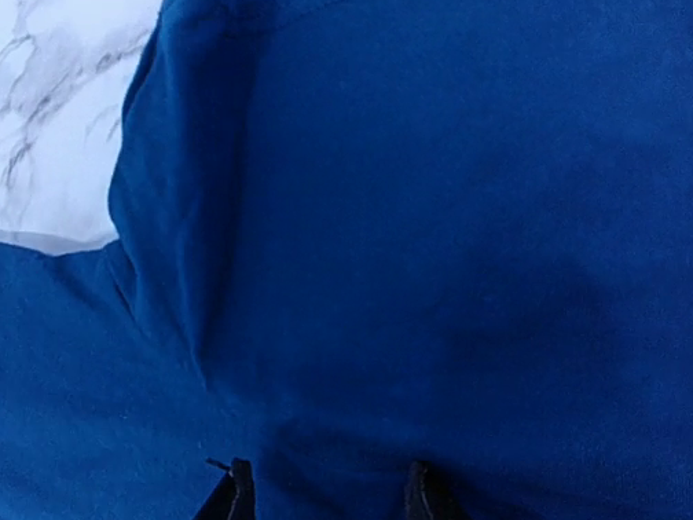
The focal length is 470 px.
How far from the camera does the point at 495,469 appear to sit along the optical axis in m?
0.093

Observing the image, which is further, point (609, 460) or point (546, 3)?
point (546, 3)

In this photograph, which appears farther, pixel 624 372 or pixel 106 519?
pixel 106 519

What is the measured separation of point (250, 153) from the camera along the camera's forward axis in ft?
0.388

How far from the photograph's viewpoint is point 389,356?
0.104 metres

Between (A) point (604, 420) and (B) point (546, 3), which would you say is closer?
(A) point (604, 420)

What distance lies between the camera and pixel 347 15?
117 mm

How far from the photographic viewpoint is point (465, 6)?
0.114 meters

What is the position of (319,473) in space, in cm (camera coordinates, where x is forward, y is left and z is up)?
(10.6, 0.6, -5.2)

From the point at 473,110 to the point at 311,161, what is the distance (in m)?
0.043

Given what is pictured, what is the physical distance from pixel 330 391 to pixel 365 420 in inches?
0.41

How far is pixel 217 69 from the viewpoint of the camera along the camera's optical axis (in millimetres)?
118

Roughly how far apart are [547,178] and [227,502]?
99 millimetres

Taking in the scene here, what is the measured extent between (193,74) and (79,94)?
0.187 feet

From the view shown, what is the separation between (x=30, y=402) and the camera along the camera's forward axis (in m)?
0.131

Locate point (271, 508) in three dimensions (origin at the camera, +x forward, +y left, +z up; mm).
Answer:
(107, 18, -64)

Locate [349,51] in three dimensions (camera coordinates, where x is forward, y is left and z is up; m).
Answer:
(0.116, -0.001, 0.055)

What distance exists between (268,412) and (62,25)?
165 mm

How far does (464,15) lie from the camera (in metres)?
0.113

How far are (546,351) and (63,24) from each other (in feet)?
0.658

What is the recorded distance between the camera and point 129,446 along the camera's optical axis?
0.378 feet
